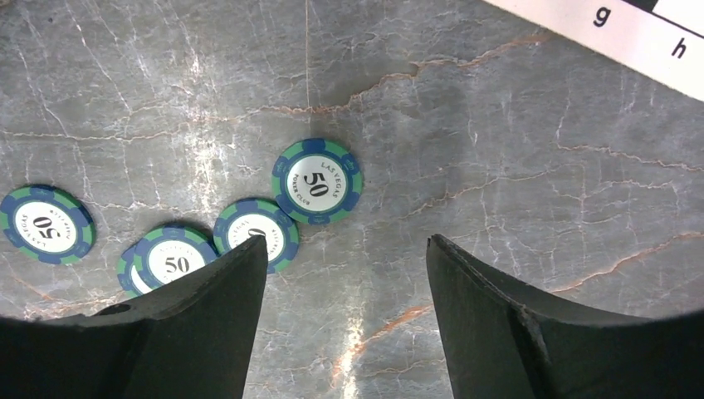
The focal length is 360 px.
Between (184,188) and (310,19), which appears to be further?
(184,188)

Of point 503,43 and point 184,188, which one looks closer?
point 503,43

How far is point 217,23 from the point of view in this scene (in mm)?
135

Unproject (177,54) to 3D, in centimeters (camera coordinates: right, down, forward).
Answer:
(-6.8, -5.7, 13.9)

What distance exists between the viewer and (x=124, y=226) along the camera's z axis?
168 mm

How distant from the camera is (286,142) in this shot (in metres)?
0.154

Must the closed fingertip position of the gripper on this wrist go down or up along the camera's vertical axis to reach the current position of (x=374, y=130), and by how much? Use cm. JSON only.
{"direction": "up", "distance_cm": 4.7}

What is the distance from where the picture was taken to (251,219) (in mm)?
164

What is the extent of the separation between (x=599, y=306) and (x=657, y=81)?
116 mm

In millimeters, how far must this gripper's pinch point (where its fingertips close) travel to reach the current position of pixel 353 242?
24

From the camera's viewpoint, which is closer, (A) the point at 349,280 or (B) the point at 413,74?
(B) the point at 413,74

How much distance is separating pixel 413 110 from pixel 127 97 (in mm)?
117

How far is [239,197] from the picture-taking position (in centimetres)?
16.3

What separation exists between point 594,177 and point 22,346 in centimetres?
19.5

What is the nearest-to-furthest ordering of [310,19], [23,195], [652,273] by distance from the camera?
[310,19] → [23,195] → [652,273]

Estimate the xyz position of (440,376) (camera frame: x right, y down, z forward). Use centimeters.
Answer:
(5.3, 10.3, 21.0)

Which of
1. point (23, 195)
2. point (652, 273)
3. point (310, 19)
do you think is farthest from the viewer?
point (652, 273)

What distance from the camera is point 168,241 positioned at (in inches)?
6.49

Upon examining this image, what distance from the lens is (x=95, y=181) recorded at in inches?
6.24

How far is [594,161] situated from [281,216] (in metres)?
0.144

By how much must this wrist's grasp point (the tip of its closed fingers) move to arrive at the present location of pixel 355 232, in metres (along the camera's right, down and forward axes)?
(0.004, -0.002, 0.022)

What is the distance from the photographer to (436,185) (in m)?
0.163

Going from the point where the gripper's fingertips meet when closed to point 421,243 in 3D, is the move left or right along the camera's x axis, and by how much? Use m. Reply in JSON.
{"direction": "right", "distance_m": 0.036}

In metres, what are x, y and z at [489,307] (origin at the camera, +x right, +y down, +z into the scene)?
(0.032, 0.025, 0.083)

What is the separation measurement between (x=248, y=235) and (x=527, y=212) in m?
0.132

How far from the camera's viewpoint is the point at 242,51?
0.139m

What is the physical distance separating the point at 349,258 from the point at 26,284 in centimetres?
16.3
